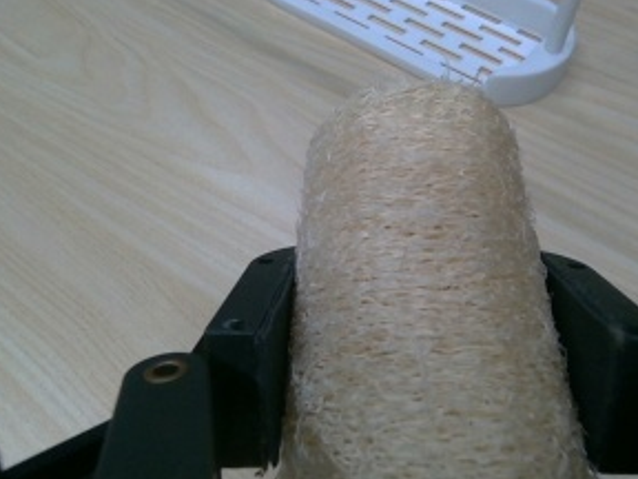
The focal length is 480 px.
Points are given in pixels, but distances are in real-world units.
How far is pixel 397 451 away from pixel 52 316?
14.6 cm

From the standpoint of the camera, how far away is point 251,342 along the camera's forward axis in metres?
0.068

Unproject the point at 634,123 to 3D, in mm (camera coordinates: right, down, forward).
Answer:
(133, -49, 191)

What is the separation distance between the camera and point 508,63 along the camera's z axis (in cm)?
21.2

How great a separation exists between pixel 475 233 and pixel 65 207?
16.9 centimetres

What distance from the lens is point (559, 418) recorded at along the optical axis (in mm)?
64

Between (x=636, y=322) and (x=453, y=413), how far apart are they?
1.19 inches

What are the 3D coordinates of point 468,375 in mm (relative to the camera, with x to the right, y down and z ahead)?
(20, 18, 62)

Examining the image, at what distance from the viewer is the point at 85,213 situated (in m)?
0.190

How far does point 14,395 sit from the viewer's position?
15.5 cm

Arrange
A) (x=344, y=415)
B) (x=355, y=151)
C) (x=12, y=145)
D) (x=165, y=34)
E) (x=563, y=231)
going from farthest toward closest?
(x=165, y=34), (x=12, y=145), (x=563, y=231), (x=355, y=151), (x=344, y=415)

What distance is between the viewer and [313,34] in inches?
9.30

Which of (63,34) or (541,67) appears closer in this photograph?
(541,67)

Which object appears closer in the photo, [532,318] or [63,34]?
[532,318]

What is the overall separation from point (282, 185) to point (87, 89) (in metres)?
0.107

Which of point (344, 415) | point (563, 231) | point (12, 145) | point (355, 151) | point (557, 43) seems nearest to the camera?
point (344, 415)

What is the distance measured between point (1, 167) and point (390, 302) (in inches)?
7.77

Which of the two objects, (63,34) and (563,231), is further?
(63,34)

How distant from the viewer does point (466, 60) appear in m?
0.215

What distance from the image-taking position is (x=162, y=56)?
0.235 meters

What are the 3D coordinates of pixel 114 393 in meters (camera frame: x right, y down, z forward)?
(-0.062, 0.047, 0.152)

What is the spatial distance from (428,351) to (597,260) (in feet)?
0.417

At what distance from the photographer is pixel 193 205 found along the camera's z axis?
18.7 cm
